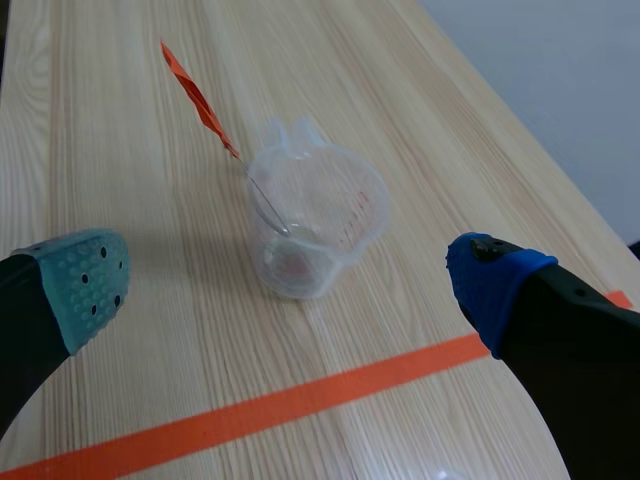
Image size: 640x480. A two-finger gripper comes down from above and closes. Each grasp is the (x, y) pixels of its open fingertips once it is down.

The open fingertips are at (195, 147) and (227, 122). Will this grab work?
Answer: Yes

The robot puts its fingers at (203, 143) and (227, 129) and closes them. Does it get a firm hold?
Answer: Yes

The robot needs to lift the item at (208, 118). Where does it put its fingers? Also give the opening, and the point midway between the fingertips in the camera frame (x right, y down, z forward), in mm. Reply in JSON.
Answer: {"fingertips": [[197, 151], [240, 129]], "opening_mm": 53, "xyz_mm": [-99, -91, 363]}

